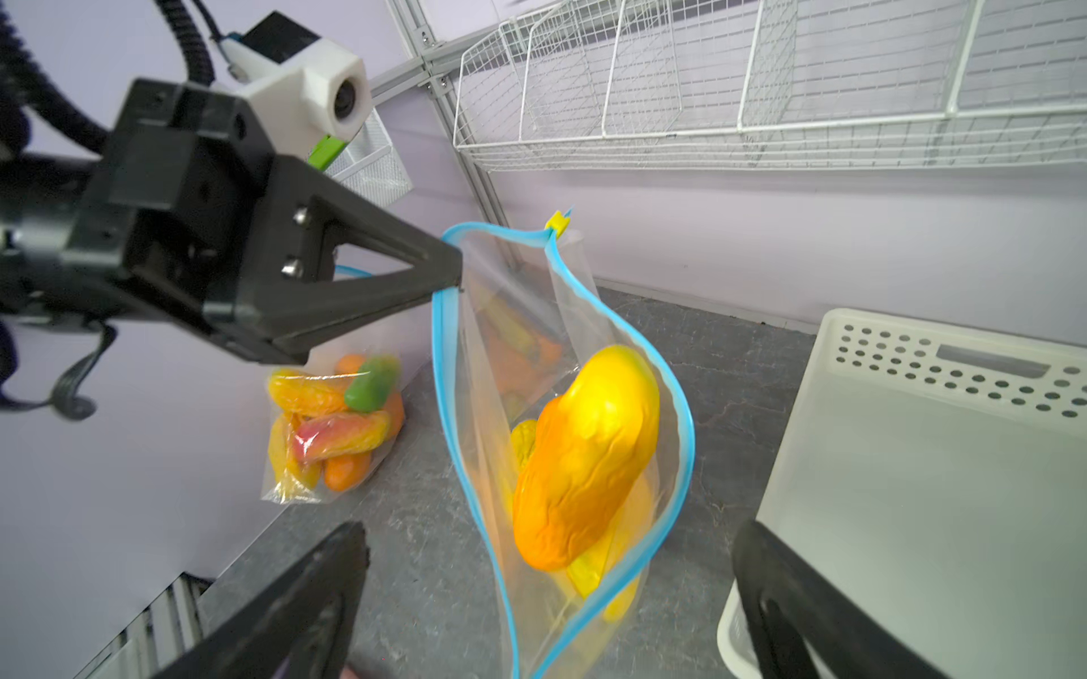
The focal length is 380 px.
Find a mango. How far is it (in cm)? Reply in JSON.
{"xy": [587, 459], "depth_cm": 16.9}
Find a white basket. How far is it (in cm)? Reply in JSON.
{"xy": [953, 365], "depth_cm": 33.8}
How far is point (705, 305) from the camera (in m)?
0.60
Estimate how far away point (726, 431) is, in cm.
43.7
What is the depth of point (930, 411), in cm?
37.2
